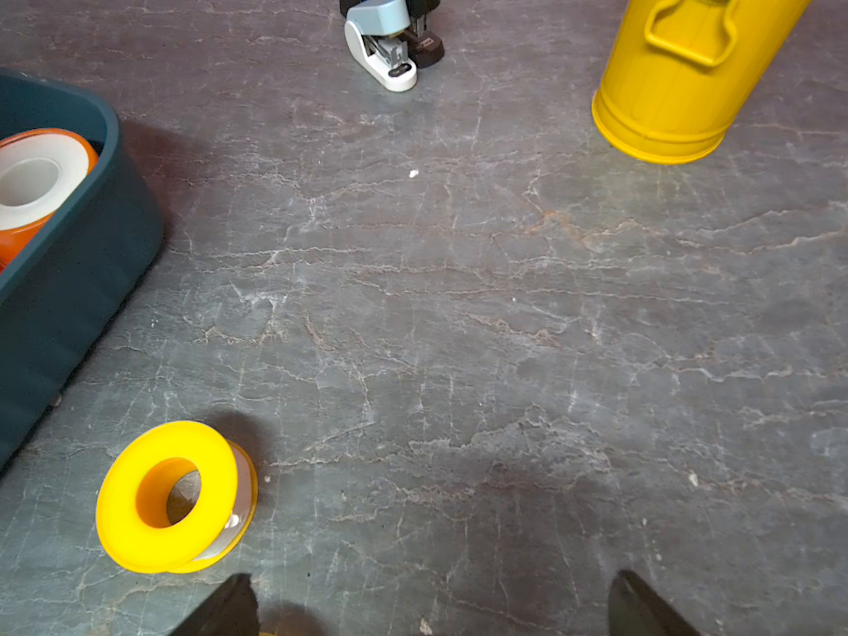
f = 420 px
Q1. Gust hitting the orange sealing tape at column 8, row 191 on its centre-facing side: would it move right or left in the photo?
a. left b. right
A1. a

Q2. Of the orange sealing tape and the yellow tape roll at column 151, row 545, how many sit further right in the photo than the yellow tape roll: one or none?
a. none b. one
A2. a

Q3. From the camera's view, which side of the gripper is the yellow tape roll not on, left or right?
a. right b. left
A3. a

